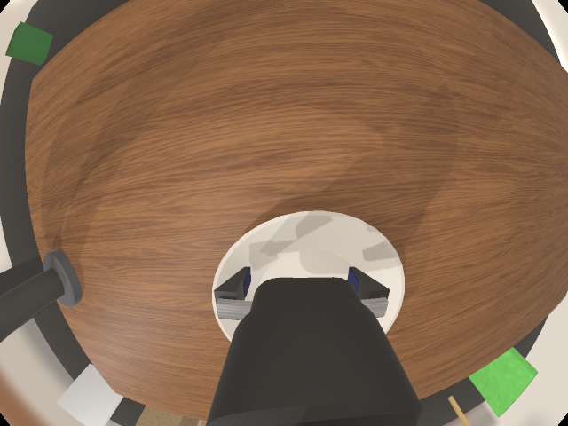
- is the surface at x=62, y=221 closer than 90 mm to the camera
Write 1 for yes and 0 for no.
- 0
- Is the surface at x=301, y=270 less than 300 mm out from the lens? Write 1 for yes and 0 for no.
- 1
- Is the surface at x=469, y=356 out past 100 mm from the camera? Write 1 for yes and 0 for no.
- 1
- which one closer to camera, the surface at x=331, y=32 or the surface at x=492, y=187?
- The surface at x=331, y=32.
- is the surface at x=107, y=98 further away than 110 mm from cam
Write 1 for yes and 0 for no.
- 1
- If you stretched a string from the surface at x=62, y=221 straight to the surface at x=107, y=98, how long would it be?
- 174 mm.
